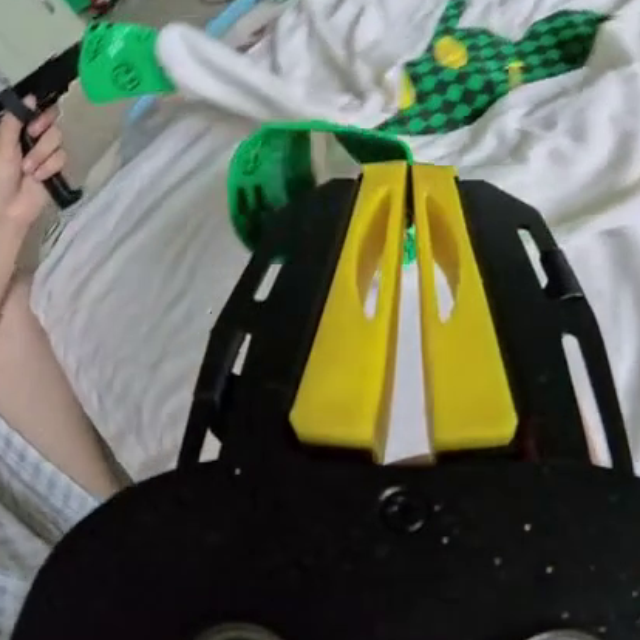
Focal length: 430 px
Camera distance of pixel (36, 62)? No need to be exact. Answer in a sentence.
The depth of pixel (36, 62) is 1718 mm.
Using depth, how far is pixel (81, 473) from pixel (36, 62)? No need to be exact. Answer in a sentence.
The real-world distance between pixel (81, 473) and pixel (36, 62) is approximately 2133 mm.
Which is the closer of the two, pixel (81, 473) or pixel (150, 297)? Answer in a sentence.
Looking at pixel (81, 473) and pixel (150, 297), the camera sits closer to pixel (150, 297).
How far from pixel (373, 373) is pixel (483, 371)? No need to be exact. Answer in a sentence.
From pixel (483, 371) to pixel (373, 373) it is 18 mm.
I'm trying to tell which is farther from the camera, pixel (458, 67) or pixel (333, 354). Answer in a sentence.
Of pixel (458, 67) and pixel (333, 354), the one farther from the camera is pixel (458, 67).
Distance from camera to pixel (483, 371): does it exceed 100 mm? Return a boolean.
false
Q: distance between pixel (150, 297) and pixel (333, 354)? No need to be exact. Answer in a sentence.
Measured in 3D, the distance from pixel (150, 297) to pixel (333, 354) is 423 mm.
